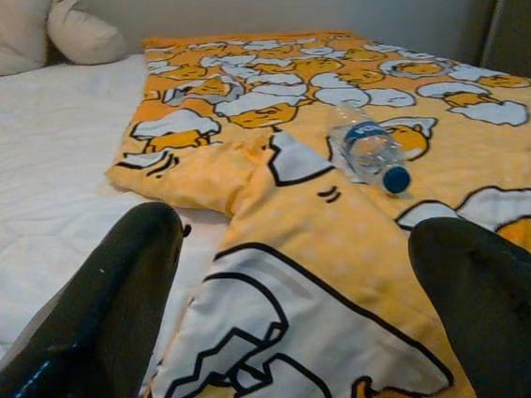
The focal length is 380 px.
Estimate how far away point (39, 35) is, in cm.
112.0
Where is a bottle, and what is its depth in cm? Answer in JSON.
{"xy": [370, 151], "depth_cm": 45.8}
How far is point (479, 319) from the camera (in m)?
0.077
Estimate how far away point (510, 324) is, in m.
0.069
